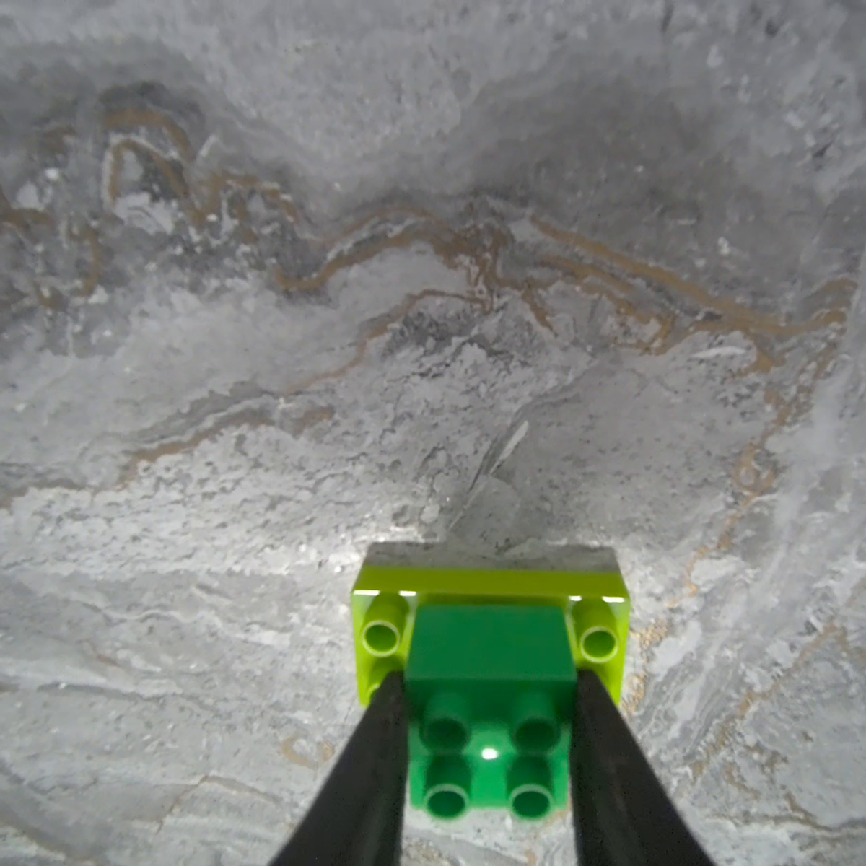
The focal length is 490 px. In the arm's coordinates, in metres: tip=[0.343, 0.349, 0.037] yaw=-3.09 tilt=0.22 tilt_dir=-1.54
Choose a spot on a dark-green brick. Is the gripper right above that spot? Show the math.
Dark-green brick: pixel (490, 643)
Spot straight below the gripper: (498, 700)
Gap right in the picture ≈ -0.001 m
Gap up in the picture ≈ 0.012 m
Picture right, in the arm's axes = (cos(yaw), sin(yaw)) = (cos(-3.09), sin(-3.09)) = (-0.999, -0.052)
Picture up, in the arm's axes = (-sin(yaw), cos(yaw)) = (0.052, -0.999)
Move = gap right × picture right + gap up × picture up = -0.001 × (-0.999, -0.052) + 0.012 × (0.052, -0.999) = (0.002, -0.012) m
Target = tip + move = (0.343, 0.349) + (0.002, -0.012) = (0.345, 0.337) m
Distance to move = √(0.002² + (-0.012)²) = 0.012 m
Lined up (within 0.02 m)? 0.012 < 0.02, so yes
